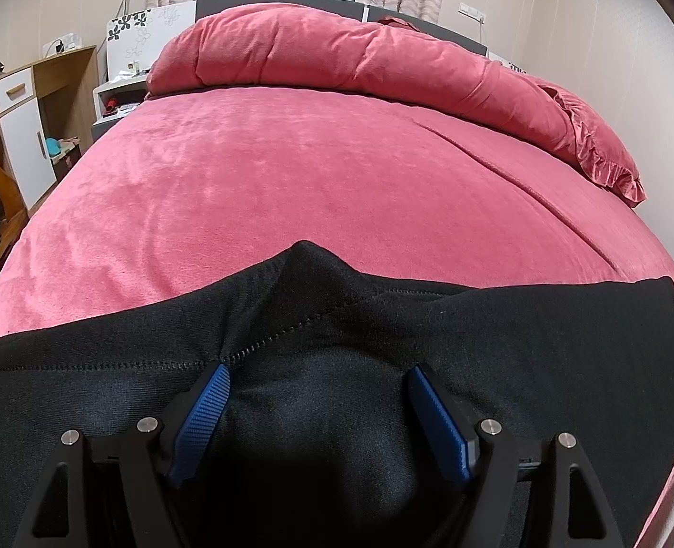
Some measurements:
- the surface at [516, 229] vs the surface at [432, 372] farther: the surface at [516, 229]
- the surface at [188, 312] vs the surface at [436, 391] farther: the surface at [188, 312]
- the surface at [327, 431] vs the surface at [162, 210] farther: the surface at [162, 210]
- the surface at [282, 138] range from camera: 27.6 cm
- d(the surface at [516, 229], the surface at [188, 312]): 26.1 cm
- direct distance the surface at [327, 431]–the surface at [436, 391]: 3.9 cm
